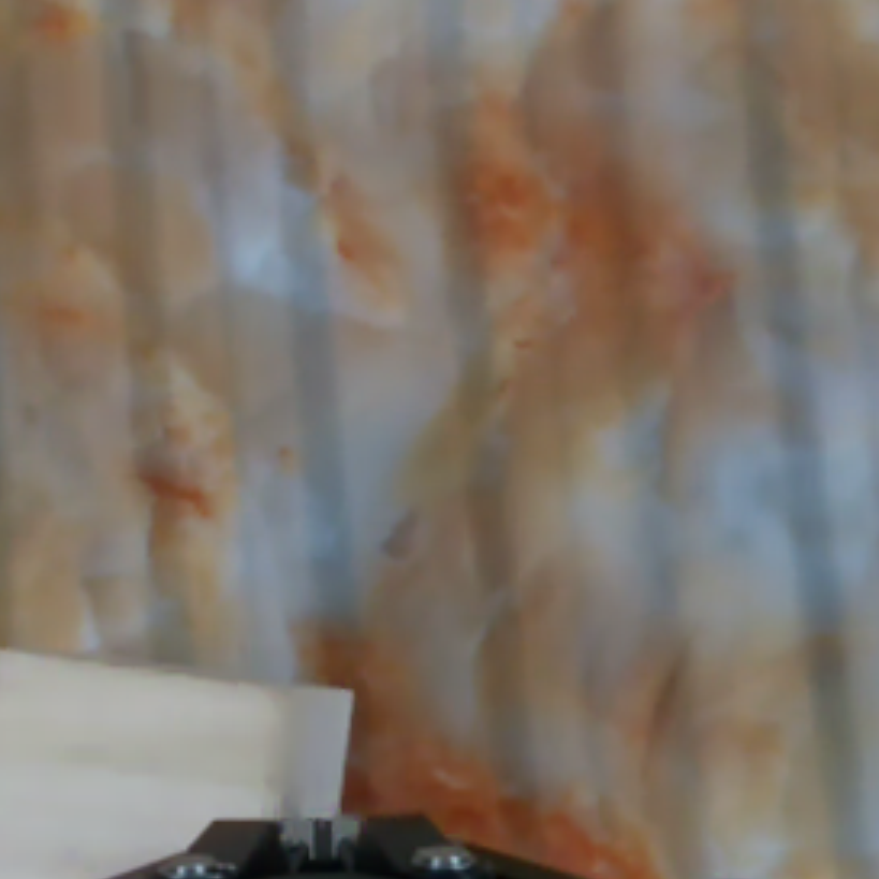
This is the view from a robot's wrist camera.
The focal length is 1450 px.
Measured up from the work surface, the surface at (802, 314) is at zero centimetres.
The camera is thirty-five centimetres above the work surface.
